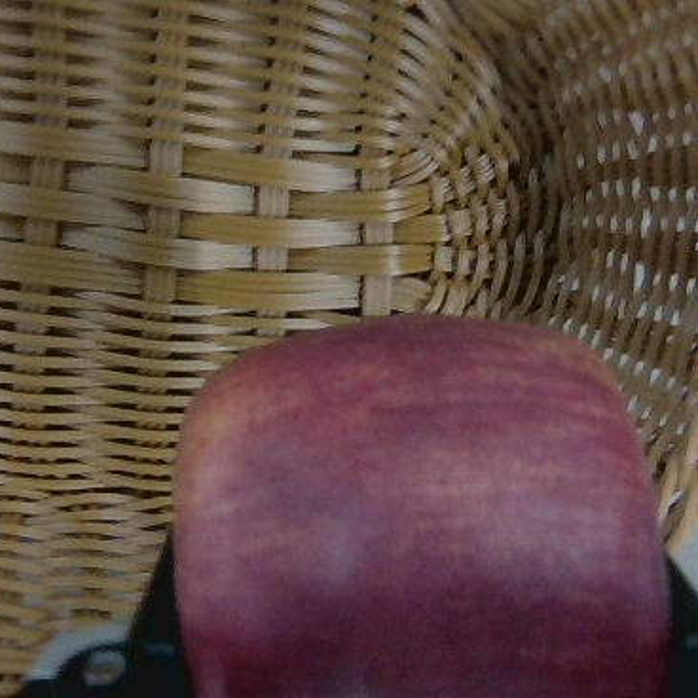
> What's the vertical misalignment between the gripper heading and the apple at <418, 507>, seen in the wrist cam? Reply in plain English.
1.9 cm up in the tool frame.
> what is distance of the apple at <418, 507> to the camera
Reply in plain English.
Close to 13.8 cm.
